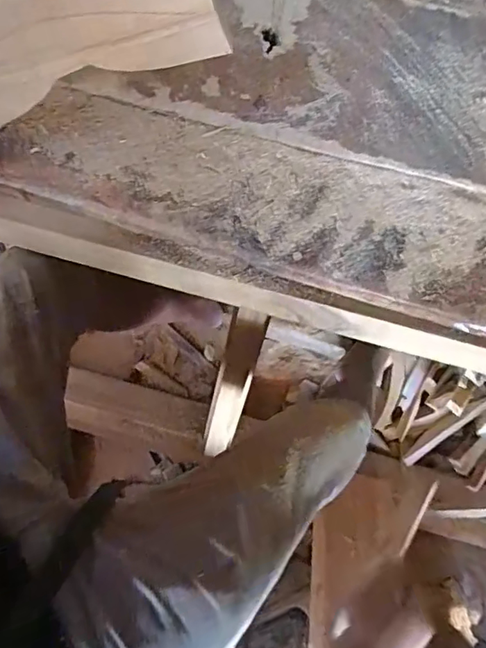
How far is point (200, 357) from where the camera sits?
1.175 m

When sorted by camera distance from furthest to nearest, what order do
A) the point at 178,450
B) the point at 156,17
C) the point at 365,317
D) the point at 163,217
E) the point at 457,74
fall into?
the point at 178,450
the point at 365,317
the point at 457,74
the point at 163,217
the point at 156,17

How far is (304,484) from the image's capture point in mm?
574

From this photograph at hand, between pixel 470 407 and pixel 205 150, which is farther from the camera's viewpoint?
pixel 470 407

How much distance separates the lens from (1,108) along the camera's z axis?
14.38 inches

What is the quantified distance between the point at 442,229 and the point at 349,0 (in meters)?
0.291

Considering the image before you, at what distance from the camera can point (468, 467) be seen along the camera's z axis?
1.091 meters

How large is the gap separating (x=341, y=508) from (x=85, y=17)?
3.017 ft

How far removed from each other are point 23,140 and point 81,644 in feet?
1.443

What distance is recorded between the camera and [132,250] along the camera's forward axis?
650mm

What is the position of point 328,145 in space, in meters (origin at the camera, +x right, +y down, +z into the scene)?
(0.081, -0.171, 0.438)

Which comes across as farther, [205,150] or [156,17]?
[205,150]

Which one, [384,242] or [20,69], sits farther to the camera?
[384,242]

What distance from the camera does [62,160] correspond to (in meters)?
0.425

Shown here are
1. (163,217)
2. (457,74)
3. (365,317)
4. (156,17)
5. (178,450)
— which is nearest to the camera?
(156,17)

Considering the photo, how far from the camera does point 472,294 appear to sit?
0.413 metres

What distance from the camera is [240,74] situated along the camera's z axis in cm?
45.5

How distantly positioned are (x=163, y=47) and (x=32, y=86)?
0.109 meters

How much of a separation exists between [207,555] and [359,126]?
1.450ft

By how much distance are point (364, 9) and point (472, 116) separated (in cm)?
17.3

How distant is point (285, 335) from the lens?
1156 millimetres

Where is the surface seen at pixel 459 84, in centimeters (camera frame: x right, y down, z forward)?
(22.2, -24.8, 46.6)

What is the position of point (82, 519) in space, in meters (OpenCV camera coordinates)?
(-0.163, 0.191, 0.539)
